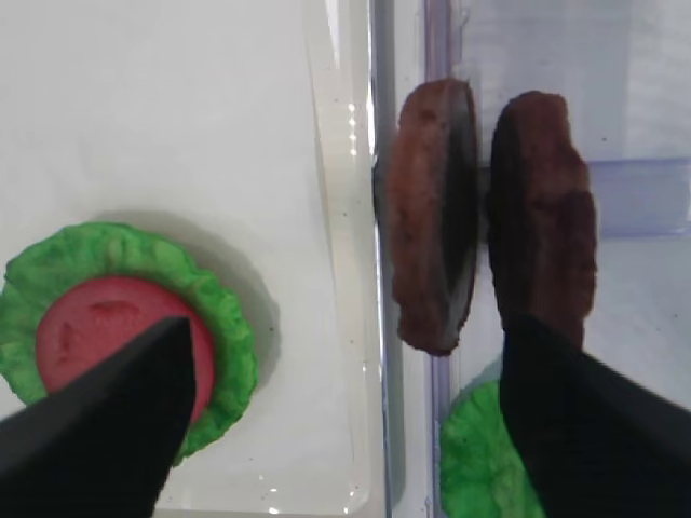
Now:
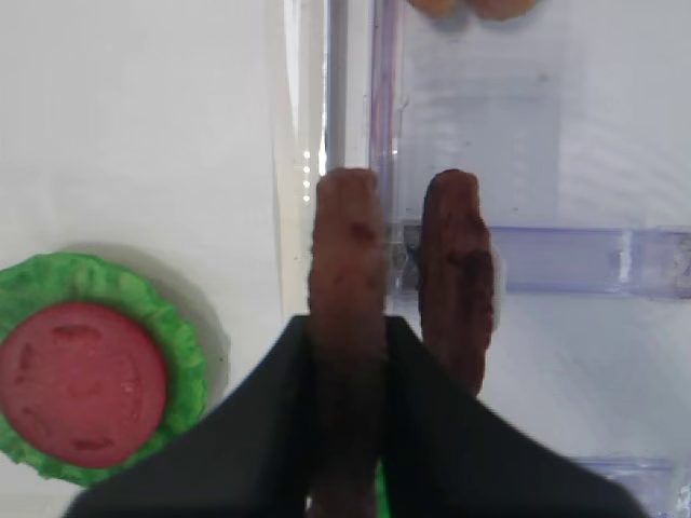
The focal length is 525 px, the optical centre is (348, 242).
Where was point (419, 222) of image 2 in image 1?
[487, 164]
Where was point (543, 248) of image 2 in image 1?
[641, 185]
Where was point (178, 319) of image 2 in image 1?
[221, 289]
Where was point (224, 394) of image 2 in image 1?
[278, 367]
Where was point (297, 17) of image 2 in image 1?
out of view
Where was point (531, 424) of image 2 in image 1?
hidden
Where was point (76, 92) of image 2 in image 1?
[89, 42]
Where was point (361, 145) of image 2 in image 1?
[414, 74]
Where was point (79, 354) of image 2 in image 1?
[120, 331]
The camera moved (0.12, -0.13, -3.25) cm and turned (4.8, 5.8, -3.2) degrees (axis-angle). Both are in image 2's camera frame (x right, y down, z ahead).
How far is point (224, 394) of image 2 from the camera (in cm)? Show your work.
Same point in image 1: (278, 367)
Lens distortion: small
Corrected for the turn = (278, 367) rotated by (-4.8, -5.8, 3.2) degrees = (212, 412)
Disparity in y = 412 − 394 = 18 px
Pixels from centre = 412 − 242 = 170 px
Depth = (focal length × move down − pixels from centre × move ahead) / disparity = (525 × (-0.13) − 170 × (-3.25)) / 18 = (-68.25 − (-552.5)) / 18 = 484.25 / 18 = 26.9 cm
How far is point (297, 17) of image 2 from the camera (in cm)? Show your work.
Same point in image 1: out of view, so can't triangulate
Depth by eye ≈ 24.4 cm
